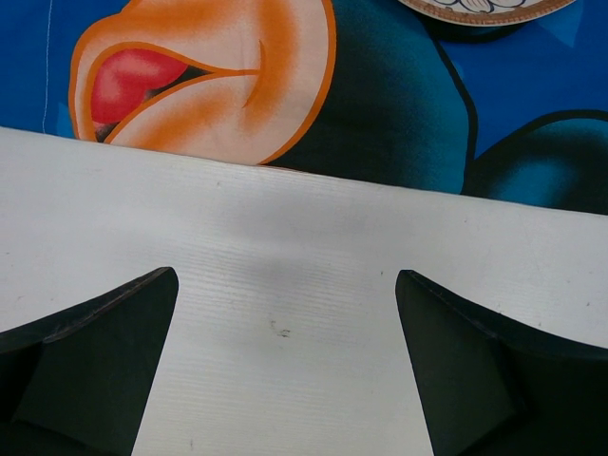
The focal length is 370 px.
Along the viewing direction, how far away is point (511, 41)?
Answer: 245 millimetres
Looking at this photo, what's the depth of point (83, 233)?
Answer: 264 millimetres
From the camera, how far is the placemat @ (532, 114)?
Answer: 250 millimetres
